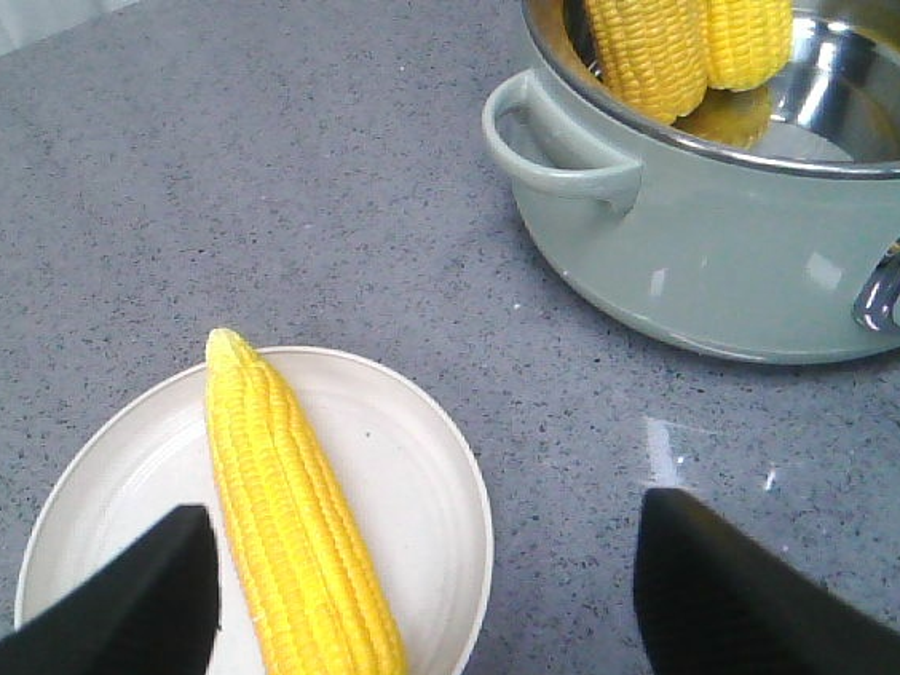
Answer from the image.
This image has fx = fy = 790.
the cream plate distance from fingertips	24 cm
